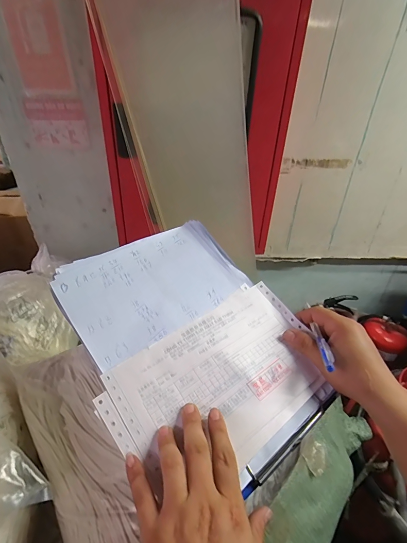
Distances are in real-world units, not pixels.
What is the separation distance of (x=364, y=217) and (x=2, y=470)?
1059 mm

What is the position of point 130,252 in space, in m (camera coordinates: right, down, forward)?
(-0.101, -0.026, 0.406)

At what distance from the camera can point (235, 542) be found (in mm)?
219

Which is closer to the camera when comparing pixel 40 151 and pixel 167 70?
pixel 167 70

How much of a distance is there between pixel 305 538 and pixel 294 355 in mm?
362

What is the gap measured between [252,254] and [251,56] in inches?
15.28

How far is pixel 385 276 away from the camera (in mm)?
1154

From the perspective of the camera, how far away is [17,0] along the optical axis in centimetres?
63.5

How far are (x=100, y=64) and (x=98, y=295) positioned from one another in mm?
446

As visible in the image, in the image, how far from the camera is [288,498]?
48.7cm

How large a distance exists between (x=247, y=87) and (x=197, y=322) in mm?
488

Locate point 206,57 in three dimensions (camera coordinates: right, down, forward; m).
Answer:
(0.005, -0.341, 0.473)

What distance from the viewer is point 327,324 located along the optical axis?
1.156 ft

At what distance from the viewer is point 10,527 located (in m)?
0.316

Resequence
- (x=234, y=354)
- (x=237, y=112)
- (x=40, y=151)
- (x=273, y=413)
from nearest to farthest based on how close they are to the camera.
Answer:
1. (x=273, y=413)
2. (x=234, y=354)
3. (x=237, y=112)
4. (x=40, y=151)

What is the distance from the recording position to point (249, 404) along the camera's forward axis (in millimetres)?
313

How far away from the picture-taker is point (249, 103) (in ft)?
1.989

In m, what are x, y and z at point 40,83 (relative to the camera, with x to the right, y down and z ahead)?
(-0.402, -0.464, 0.730)

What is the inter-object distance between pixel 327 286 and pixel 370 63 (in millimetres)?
764

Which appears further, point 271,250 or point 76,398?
point 271,250

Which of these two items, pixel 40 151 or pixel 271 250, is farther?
pixel 271 250

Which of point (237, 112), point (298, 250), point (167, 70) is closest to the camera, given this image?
point (167, 70)

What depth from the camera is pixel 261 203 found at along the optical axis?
0.736m
